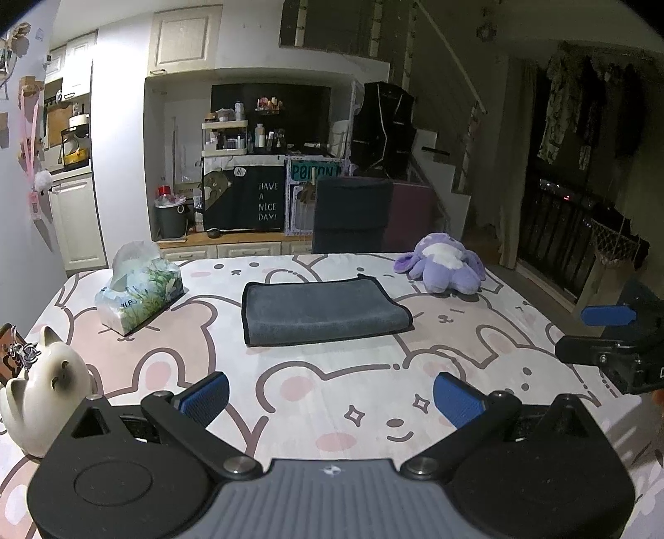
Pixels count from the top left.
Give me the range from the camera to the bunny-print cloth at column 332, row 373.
It's 47.0 cm away.
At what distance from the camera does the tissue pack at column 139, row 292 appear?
About 49.0 cm from the camera.
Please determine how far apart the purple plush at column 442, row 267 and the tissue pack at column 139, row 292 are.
Best guess: 64.8 cm.
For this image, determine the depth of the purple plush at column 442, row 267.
It's about 69.4 cm away.
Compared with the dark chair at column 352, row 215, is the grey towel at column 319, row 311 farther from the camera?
No.
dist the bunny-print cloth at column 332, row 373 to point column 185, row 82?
About 251.2 cm apart.
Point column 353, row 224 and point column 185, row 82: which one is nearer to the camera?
Point column 353, row 224 is nearer the lens.
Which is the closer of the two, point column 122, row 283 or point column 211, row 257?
The closer one is point column 122, row 283.
